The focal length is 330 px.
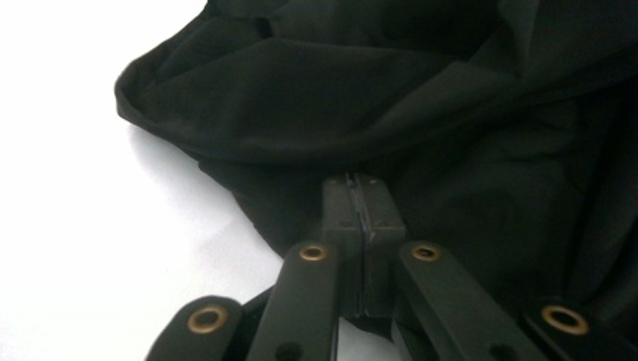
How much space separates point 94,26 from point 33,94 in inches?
1.74

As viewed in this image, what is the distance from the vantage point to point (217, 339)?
0.170 ft

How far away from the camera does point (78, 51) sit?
145mm

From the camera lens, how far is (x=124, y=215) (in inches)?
4.43

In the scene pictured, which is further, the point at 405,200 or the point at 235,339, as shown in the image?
the point at 405,200

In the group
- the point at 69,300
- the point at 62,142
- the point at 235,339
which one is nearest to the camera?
the point at 235,339

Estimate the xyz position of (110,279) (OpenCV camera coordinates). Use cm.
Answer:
(-6.6, 3.1, 10.3)

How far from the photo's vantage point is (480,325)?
1.95 inches

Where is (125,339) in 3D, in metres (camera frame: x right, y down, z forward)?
(-0.057, 0.047, 0.096)

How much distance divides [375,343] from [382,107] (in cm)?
7.7

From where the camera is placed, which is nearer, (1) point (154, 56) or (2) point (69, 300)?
(2) point (69, 300)

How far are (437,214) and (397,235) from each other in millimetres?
34

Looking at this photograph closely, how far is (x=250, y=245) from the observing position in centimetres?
10.9

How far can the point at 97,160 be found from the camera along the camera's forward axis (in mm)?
121

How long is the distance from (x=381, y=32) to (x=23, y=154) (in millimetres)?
151

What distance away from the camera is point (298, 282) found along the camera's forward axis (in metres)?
0.06

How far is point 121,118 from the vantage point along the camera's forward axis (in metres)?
0.13

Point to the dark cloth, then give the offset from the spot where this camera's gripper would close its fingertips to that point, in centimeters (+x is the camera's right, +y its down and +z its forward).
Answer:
(420, 113), offset (2.5, -3.0, -0.2)
